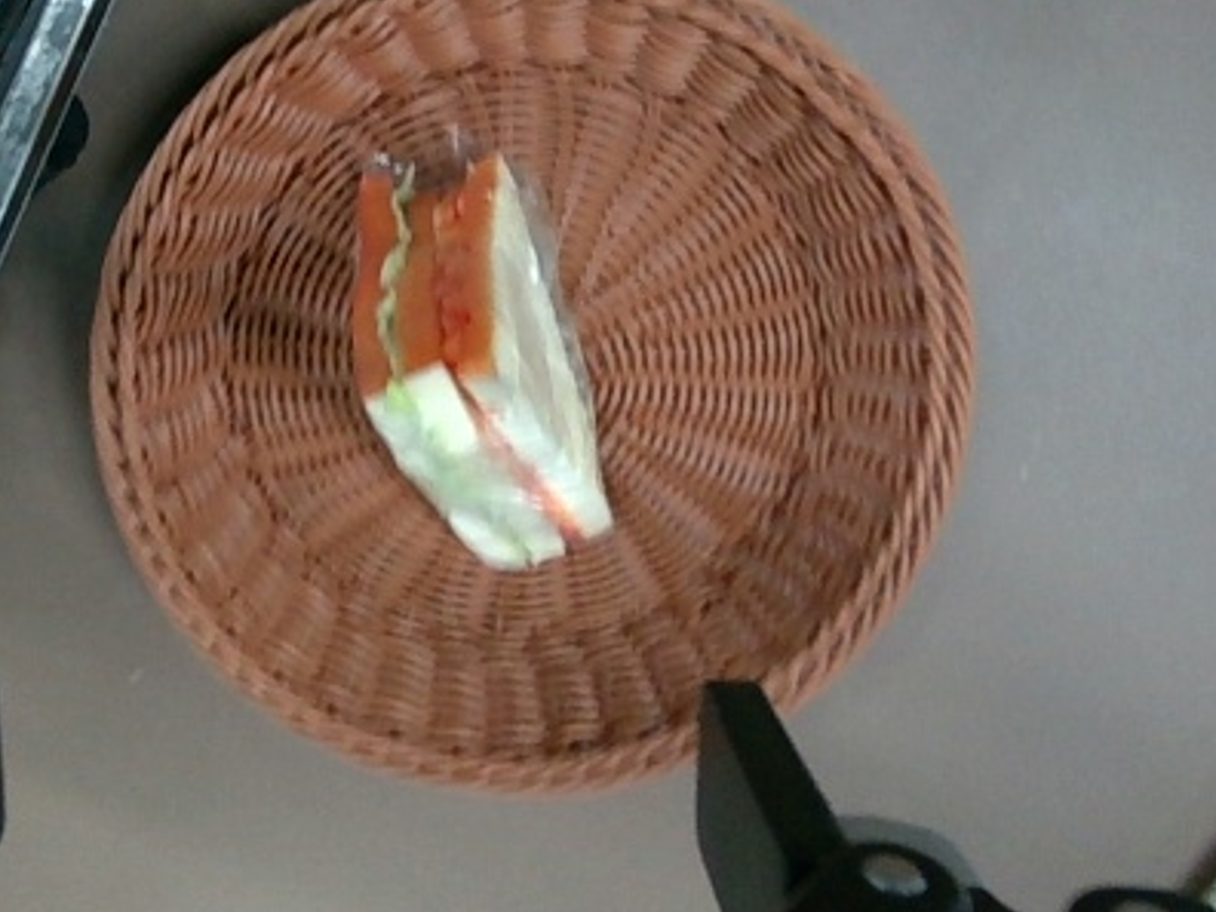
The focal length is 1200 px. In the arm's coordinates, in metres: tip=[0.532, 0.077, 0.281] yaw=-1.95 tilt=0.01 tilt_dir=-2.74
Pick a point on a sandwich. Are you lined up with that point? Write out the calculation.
Sandwich: pixel (471, 360)
Where the gripper would land: (395, 407)
Offset right in the image: about 0.021 m
Offset up in the image: about 0.015 m
Image right, in the arm's axes = (cos(yaw), sin(yaw)) = (cos(-1.95), sin(-1.95)) = (-0.370, -0.929)
Image up, in the arm's axes = (-sin(yaw), cos(yaw)) = (0.929, -0.370)
Move = offset right * image right + offset up * image up = 0.021 * (-0.370, -0.929) + 0.015 * (0.929, -0.370) = (0.006, -0.025) m
Target = tip + move = (0.532, 0.077) + (0.006, -0.025) = (0.538, 0.052) m
Distance to move = sqrt(0.006^2 + (-0.025)^2) = 0.026 m
Lined up (within 0.02 m)? 0.026 >= 0.02, so no
